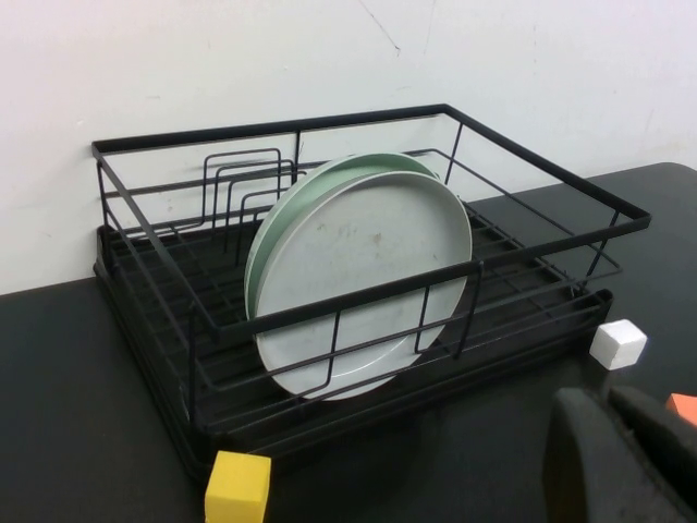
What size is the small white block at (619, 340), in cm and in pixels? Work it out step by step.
Physical size ≈ 5.0 cm
Edges: (606, 367), (629, 320)
Size in pixels = √((629 − 606)² + (367 − 320)²) = 52 px
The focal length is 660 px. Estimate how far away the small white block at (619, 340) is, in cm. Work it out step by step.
Depth = focal length × physical size / size in pixels = 660 × 5.0 / 52 = 63.5 cm
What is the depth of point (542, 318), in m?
0.65
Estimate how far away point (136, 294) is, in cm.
60.6
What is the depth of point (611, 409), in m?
0.10
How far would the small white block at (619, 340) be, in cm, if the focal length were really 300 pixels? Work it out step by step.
Depth = focal length × physical size / size in pixels = 300 × 5.0 / 52 = 28.8 cm
